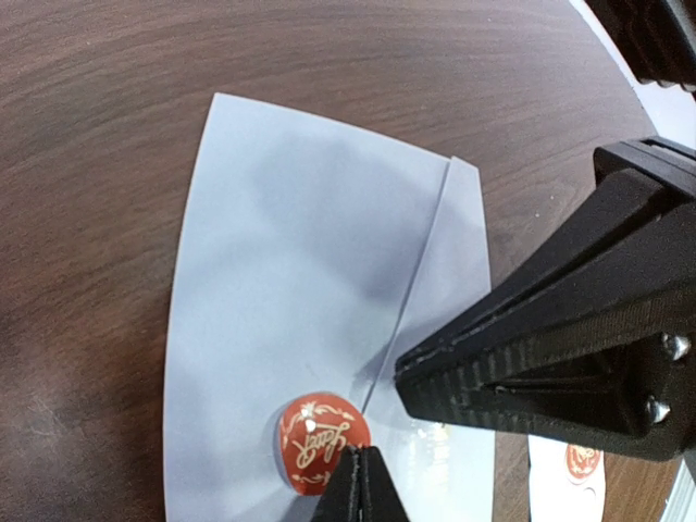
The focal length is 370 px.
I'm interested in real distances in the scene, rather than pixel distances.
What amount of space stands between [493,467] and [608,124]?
12.26 inches

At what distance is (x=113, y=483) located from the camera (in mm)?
68

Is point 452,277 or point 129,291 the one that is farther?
point 452,277

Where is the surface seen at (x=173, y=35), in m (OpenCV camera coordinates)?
(-0.069, -0.088, 0.106)

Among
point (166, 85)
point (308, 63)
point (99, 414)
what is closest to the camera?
point (99, 414)

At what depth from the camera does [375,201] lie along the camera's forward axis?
4.85 inches

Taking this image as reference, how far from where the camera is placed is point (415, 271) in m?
0.123

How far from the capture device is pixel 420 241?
0.127 meters

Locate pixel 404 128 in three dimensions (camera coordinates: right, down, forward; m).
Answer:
(0.019, -0.058, 0.139)

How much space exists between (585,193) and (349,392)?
195mm

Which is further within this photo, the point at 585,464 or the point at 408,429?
the point at 585,464

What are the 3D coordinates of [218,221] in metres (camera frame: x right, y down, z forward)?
(-0.039, -0.014, 0.098)

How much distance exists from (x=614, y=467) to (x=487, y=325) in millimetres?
177

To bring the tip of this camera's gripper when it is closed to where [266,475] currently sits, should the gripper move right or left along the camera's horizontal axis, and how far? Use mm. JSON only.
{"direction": "left", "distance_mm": 25}

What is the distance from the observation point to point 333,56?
13.5 cm

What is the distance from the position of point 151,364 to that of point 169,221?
0.039m

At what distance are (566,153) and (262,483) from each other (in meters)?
0.235

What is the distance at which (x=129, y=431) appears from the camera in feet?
0.244

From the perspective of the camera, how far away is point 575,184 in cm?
19.5

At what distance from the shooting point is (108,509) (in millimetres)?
65

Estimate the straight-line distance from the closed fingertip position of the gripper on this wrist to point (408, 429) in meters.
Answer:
0.021

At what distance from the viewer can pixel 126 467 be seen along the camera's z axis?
71mm

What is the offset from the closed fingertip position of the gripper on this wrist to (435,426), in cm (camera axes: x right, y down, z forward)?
(2.5, -0.2, 1.8)

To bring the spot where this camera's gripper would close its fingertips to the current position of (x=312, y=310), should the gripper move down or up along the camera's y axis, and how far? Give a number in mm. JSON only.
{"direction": "up", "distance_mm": 42}

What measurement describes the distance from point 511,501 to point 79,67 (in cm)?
22.7

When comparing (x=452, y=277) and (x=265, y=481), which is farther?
(x=452, y=277)

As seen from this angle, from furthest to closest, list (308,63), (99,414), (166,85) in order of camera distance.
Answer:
1. (308,63)
2. (166,85)
3. (99,414)
